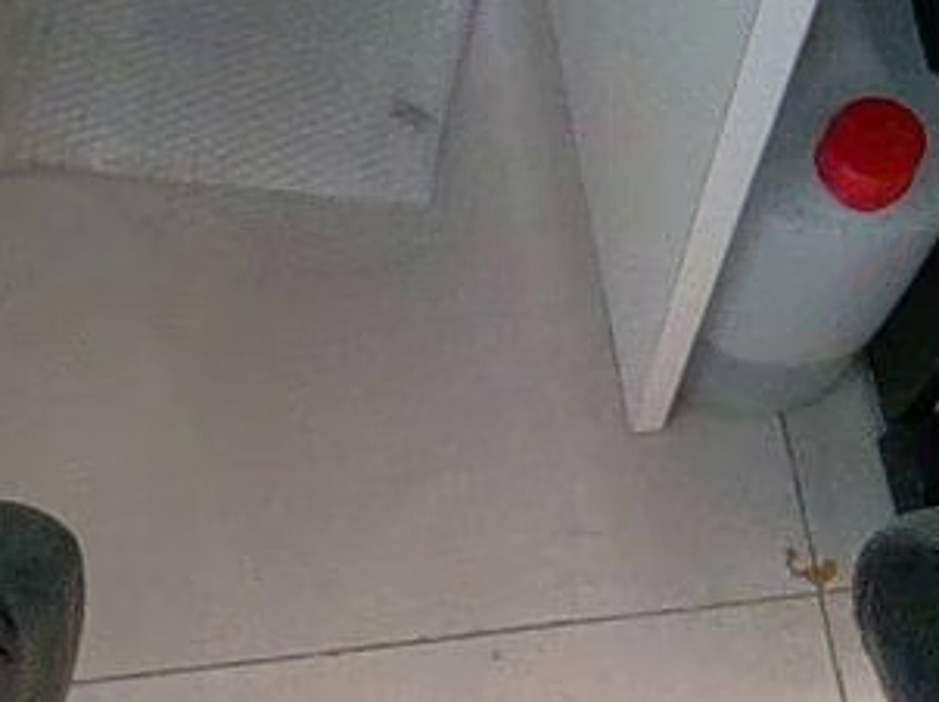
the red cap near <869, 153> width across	4.1 cm
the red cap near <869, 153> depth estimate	50.5 cm
